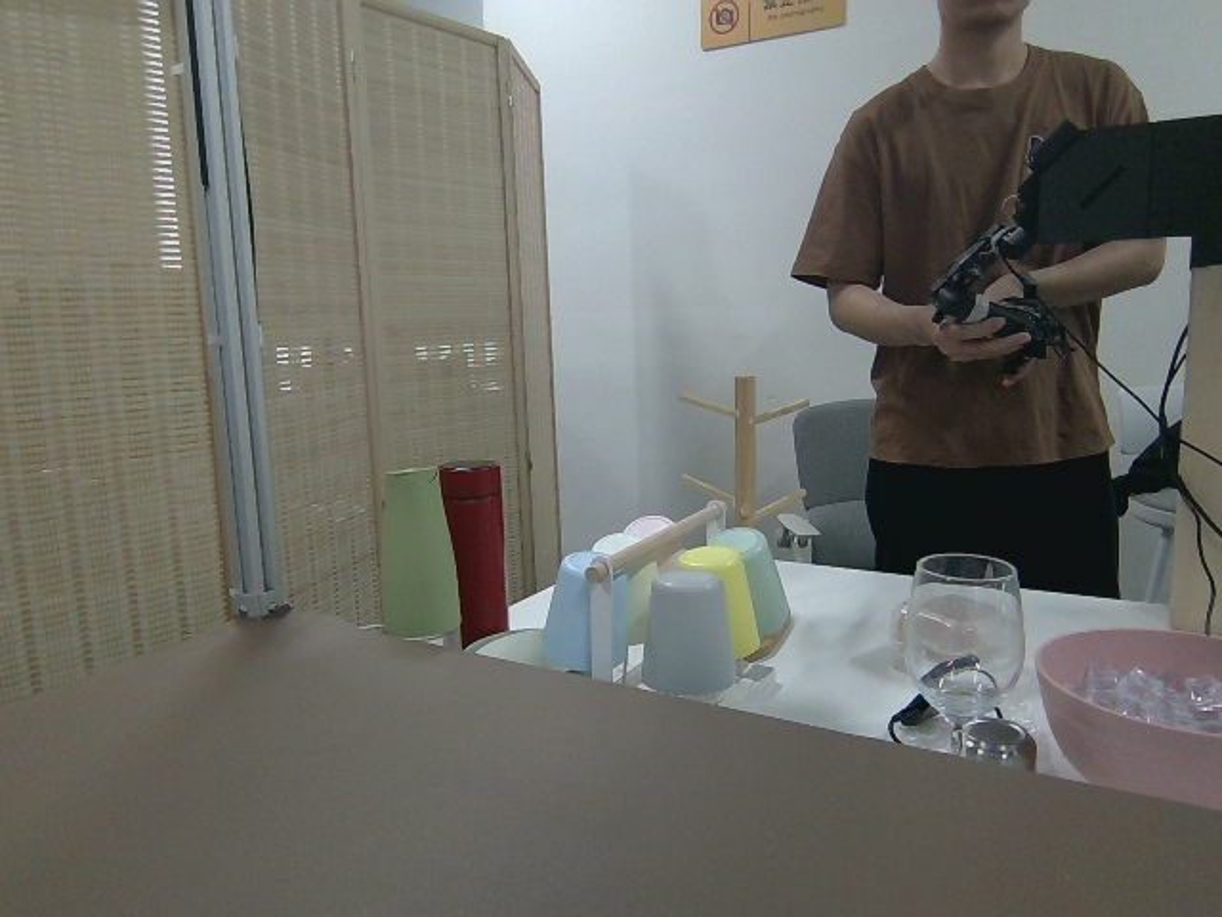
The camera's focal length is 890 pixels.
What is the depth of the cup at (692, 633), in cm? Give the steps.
Actual span ≈ 6.2 cm
Edges: (648, 633), (728, 633)
Span in the image = 728 − 648 = 80 px
Depth = focal length × actual span ÷ span in the image = 890 × 6.2 ÷ 80 = 69.0 cm
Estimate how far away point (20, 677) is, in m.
1.089
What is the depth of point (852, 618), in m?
1.069
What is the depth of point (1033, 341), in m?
1.201
